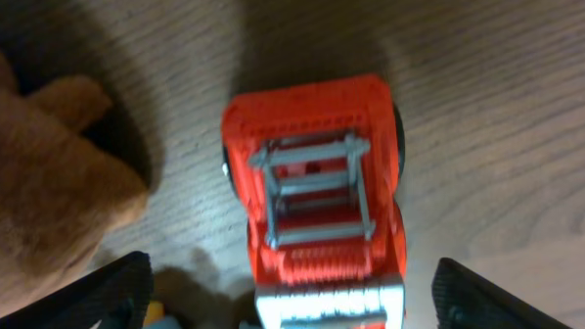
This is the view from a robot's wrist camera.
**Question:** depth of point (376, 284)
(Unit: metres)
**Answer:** 0.084

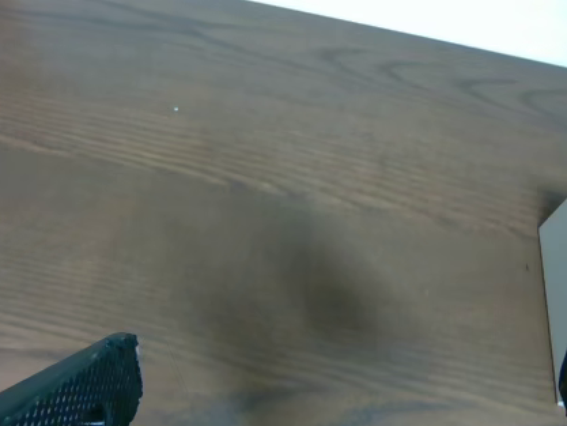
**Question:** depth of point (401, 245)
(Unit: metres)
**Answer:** 0.432

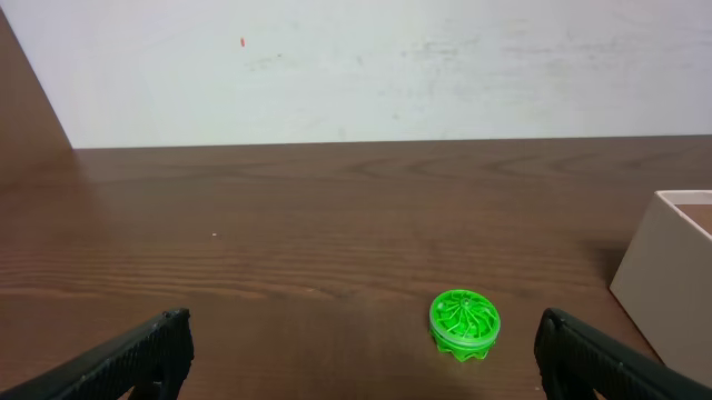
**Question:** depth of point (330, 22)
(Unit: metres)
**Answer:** 0.513

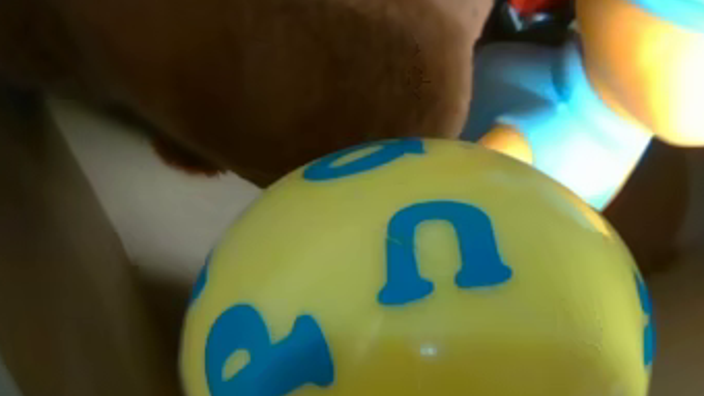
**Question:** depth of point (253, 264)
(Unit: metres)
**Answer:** 0.067

